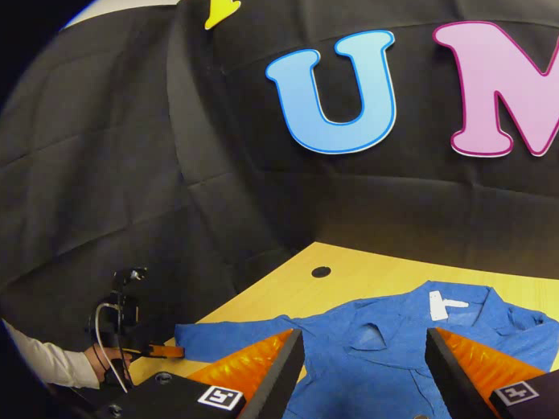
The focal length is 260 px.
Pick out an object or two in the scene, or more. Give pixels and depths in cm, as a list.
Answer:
- blue shirt (371, 378): 30.5 cm

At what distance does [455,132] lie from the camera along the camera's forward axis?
36.6 centimetres

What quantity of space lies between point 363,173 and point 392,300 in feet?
1.093

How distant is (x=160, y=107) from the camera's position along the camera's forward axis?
74.5 centimetres

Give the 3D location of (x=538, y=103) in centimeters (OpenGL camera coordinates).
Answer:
(37.9, 21.1, -21.4)

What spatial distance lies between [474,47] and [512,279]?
55.5 centimetres

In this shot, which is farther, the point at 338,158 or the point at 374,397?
the point at 338,158

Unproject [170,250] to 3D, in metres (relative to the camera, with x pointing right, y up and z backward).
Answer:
(-0.388, -0.148, -0.830)

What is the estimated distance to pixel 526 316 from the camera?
0.257 m

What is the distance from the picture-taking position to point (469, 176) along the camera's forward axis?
15.09 inches

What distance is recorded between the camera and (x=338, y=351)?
0.386 meters

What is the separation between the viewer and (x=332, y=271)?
645 mm

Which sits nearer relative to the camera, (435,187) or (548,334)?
(548,334)

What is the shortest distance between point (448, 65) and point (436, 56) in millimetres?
30

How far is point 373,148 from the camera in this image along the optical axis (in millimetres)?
514

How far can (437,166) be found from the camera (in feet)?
1.400

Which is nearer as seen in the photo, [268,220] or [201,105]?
[201,105]

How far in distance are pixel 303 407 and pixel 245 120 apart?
788 millimetres
